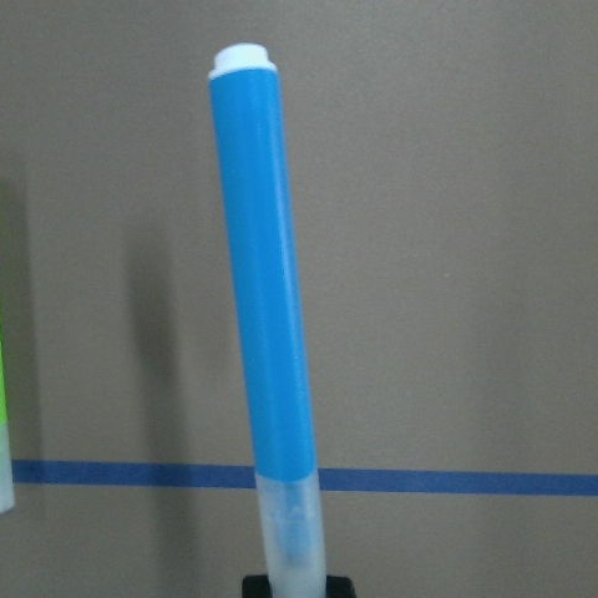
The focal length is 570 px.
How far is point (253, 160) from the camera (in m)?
0.12
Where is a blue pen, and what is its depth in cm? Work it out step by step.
Location: (244, 81)
Opposite edges: (239, 324), (300, 318)
Apparent span = sqrt((300 - 239)^2 + (324 - 318)^2) = 61 px
True span ≈ 1.3 cm
Depth = focal length * true span / apparent span = 570 * 1.3 / 61 = 12.1 cm
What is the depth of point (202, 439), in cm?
23.6
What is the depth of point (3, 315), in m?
0.22
